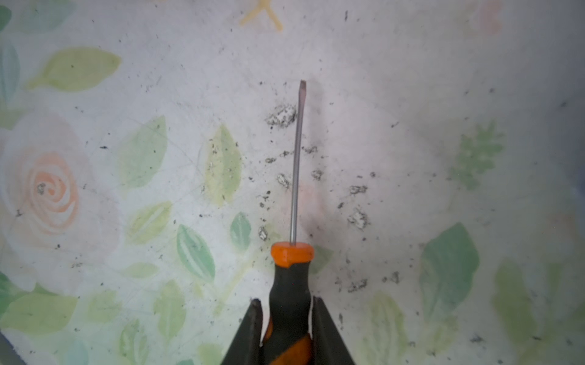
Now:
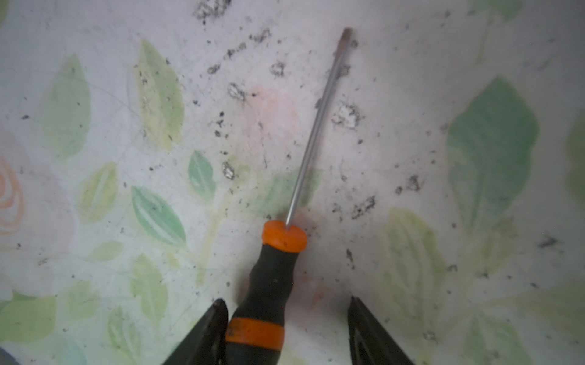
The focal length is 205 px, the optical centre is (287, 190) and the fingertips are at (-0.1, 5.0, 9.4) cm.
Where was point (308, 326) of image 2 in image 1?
out of view
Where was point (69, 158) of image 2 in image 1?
[132, 189]
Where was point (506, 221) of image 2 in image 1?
[451, 318]
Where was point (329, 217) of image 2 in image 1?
[331, 286]
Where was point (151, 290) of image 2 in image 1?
[171, 312]
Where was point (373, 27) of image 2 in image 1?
[386, 167]
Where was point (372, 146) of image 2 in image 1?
[372, 244]
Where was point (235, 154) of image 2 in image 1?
[271, 223]
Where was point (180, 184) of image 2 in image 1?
[221, 233]
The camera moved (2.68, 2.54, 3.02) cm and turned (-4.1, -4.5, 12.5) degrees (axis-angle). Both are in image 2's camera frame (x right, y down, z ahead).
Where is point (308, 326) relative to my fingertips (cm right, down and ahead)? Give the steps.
Same point in image 1: out of view, so can't triangulate
Depth by eye ≈ 10.1 cm
Right of the camera ≈ 1.1 cm
Down from the camera ≈ 6.3 cm
Offset = (right, down, depth) - fingertips = (1.1, 6.3, 10.1) - (-0.1, 5.0, 9.4) = (1.2, 1.3, 0.7) cm
Between the fingers? maybe
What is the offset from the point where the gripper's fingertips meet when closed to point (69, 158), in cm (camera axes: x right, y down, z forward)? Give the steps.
Same point in image 1: (132, 189)
Lens distortion: small
Corrected for the turn = (132, 189) rotated by (4.1, 4.5, -12.5) degrees = (158, 205)
Parallax in x = 158 - 69 = 89 px
Pixels from centre = 158 - 287 = -129 px
Depth = (focal length * move right - pixels from centre * move ahead) / parallax = (205 * 2.68 - (-129) * 3.02) / 89 = (549.4 - (-389.58)) / 89 = 938.98 / 89 = 10.6 cm
Right of the camera = (x - centre x) * depth / focal length = (69 - 287) * 10.6 / 205 = -11.3 cm
Down from the camera = (y - centre y) * depth / focal length = (158 - 190) * 10.6 / 205 = -1.7 cm
Offset = (right, down, depth) - fingertips = (-11.3, -1.7, 10.6) - (-0.1, 5.0, 9.4) = (-11.2, -6.7, 1.2) cm
Between the fingers? no
